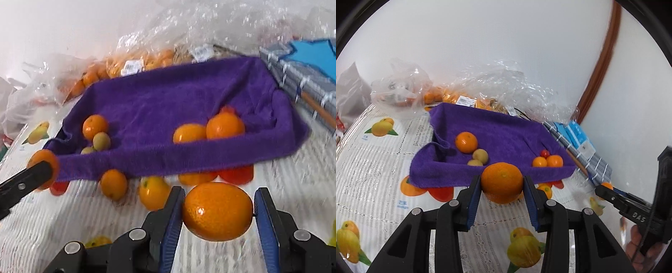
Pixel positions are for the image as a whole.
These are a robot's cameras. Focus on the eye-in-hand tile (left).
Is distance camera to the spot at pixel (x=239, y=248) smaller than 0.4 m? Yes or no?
Yes.
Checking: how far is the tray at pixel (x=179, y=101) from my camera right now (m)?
About 0.348 m.
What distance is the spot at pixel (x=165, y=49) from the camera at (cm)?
The camera is 46.0 cm from the spot at pixel (x=165, y=49).
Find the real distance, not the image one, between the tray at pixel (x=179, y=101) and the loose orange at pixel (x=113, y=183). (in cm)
About 17.6 cm, straight-line.
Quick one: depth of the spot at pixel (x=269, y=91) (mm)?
Roughly 259 mm.
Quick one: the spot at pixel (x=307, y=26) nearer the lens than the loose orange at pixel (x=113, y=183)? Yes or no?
No.
